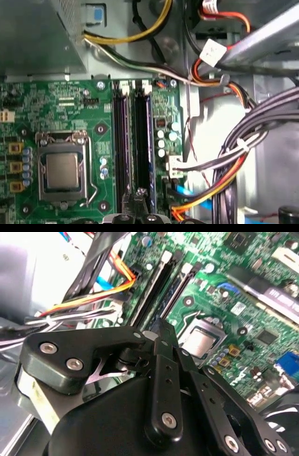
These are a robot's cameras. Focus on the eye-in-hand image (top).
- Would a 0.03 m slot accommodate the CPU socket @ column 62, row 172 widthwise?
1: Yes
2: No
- 2
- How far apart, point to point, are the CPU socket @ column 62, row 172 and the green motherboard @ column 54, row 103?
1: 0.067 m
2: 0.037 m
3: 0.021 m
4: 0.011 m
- 1
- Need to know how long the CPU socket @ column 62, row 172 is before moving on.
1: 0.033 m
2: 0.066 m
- 2
